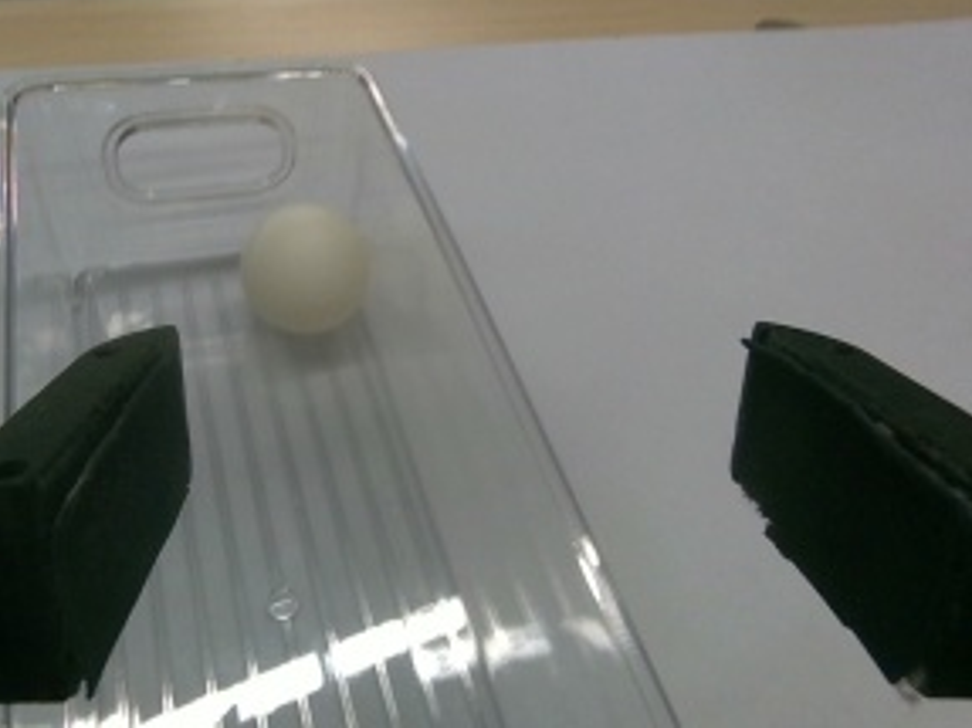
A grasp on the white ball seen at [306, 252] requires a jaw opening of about 4.0 cm.
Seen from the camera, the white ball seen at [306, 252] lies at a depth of 23.2 cm.
